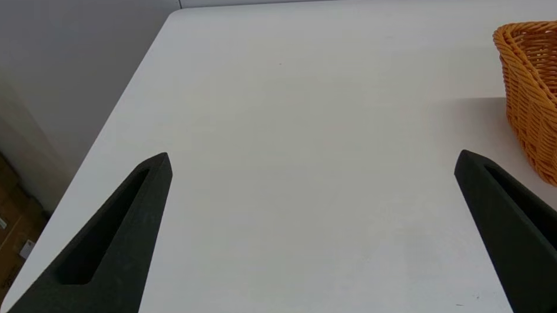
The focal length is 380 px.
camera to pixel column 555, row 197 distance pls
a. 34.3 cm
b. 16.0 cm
a
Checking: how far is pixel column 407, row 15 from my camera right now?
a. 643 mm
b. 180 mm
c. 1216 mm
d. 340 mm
a
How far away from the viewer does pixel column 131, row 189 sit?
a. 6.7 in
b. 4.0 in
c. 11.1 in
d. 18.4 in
b
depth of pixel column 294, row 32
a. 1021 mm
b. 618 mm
b
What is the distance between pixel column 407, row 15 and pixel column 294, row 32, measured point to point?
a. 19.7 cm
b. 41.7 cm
a
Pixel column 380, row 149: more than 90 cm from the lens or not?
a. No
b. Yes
a
